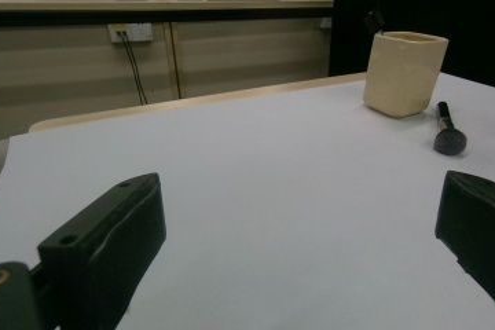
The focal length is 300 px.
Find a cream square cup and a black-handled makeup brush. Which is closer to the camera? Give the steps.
Cream square cup: pixel (404, 74), depth ≈ 40.2 cm
Black-handled makeup brush: pixel (448, 129), depth ≈ 35.1 cm
Compare the depths: 35.1 < 40.2
Closer to the camera: black-handled makeup brush
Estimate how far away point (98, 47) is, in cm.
124.9
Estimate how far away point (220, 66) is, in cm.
159.1
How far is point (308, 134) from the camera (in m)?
0.387
